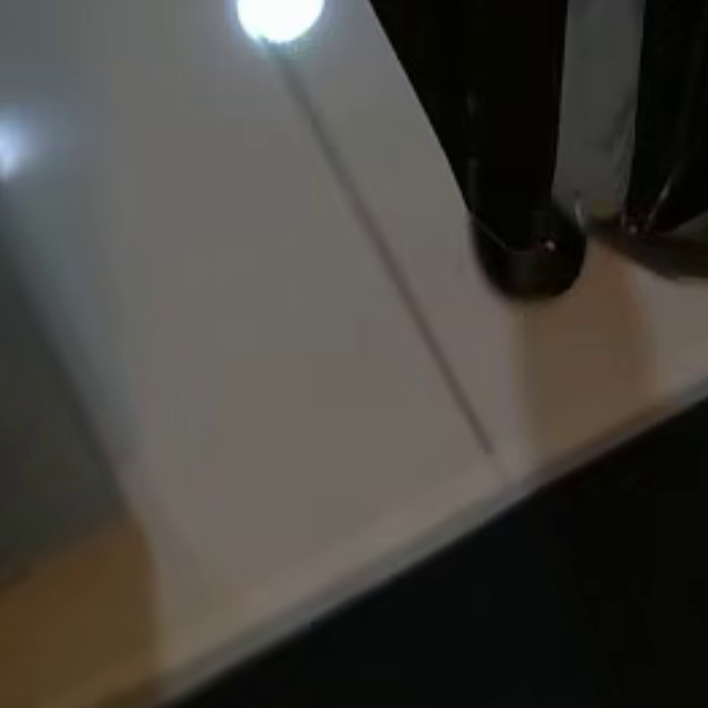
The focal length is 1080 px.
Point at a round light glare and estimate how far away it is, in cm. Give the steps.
Position in the image: (276, 4)
Endpoints: (236, 4), (325, 4)
Apparent size = 325 - 236 = 89 px
True size ≈ 5.5 cm
Depth = focal length * true size / apparent size = 1080 * 5.5 / 89 = 66.7 cm
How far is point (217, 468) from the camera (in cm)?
65.5
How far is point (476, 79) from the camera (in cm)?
8.2
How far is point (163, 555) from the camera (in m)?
0.643
